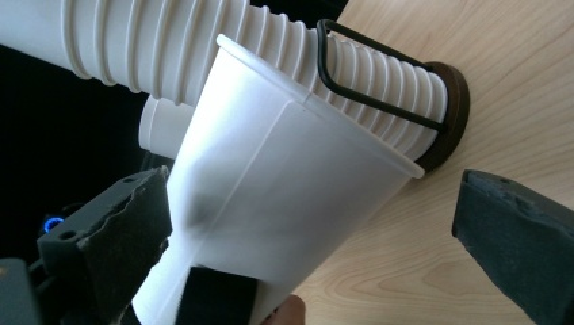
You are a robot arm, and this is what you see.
[request] How far into the scene is the spot at pixel <149, 229>, counting from the camera?
[reply] 7.6cm
[request] What's farther from the viewpoint: the spot at pixel <354, 42> or the spot at pixel <379, 306>?
[reply] The spot at pixel <379, 306>
[request] What's the z-distance of the spot at pixel <249, 18> from the camera?
[reply] 18.9cm
[request] How far do you reckon the spot at pixel <379, 306> is from the spot at pixel <368, 87>?
[reply] 20.3cm
[request] Find the depth of the spot at pixel <368, 87>.
[reply] 21.5cm
[request] Is the spot at pixel <460, 213> farther from the camera than the spot at pixel <489, 29>? Yes or no?
[reply] No
[request] What's the spatial distance between the spot at pixel <460, 213> and the spot at pixel <249, 18>?
[reply] 16.7cm
